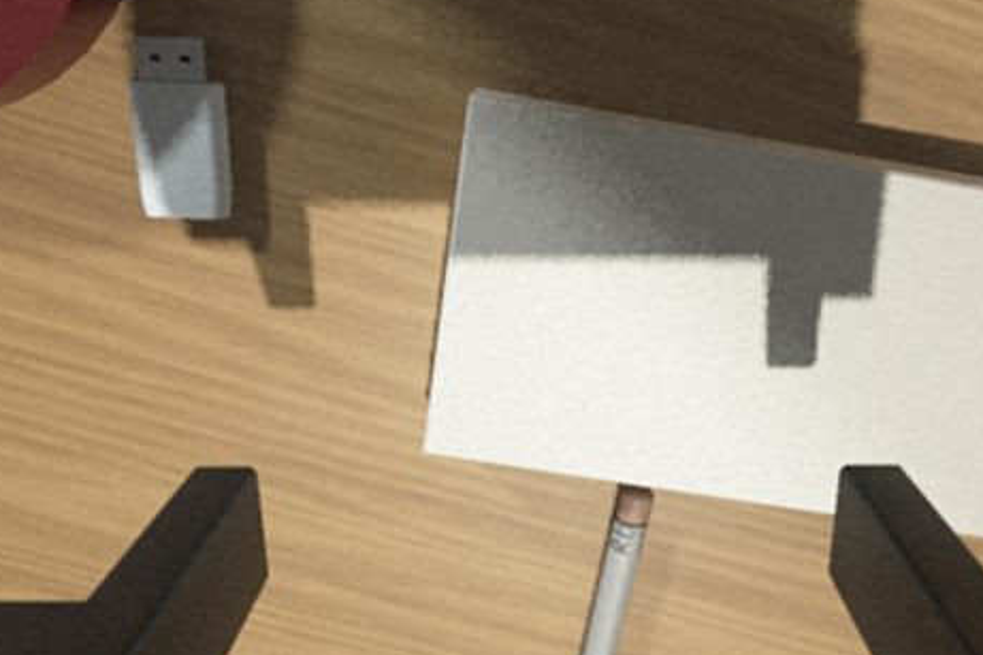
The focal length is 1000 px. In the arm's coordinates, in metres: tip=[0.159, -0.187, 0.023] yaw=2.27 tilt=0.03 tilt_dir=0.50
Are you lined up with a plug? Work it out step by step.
Plug: at (180, 129)
Going straight down, the gripper lands at: (550, 402)
Error right in the picture ~ -0.077 m
Error up in the picture ~ 0.057 m
Picture right, in the arm's axes = (cos(yaw), sin(yaw)) = (cos(2.27), sin(2.27)) = (-0.644, 0.765)
Picture up, in the arm's axes = (-sin(yaw), cos(yaw)) = (-0.765, -0.644)
Move = error right * picture right + error up * picture up = -0.077 * (-0.644, 0.765) + 0.057 * (-0.765, -0.644) = (0.006, -0.096) m
Goal = tip + move = (0.159, -0.187) + (0.006, -0.096) = (0.165, -0.283) m
Length of the move = sqrt(0.006**2 + (-0.096)**2) = 0.096 m
Lined up (within 0.02 m)? 0.096 >= 0.02, so no
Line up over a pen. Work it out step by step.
Pen: at (610, 609)
Going straight down, the gripper lands at: (550, 402)
Error right in the picture ~ 0.015 m
Error up in the picture ~ -0.063 m
Picture right, in the arm's axes = (cos(yaw), sin(yaw)) = (cos(2.27), sin(2.27)) = (-0.644, 0.765)
Picture up, in the arm's axes = (-sin(yaw), cos(yaw)) = (-0.765, -0.644)
Move = error right * picture right + error up * picture up = 0.015 * (-0.644, 0.765) + (-0.063) * (-0.765, -0.644) = (0.039, 0.052) m
Goal = tip + move = (0.159, -0.187) + (0.039, 0.052) = (0.198, -0.135) m
Length of the move = sqrt(0.039**2 + 0.052**2) = 0.065 m
Lined up before moving (within 0.02 m)? 0.065 >= 0.02, so no
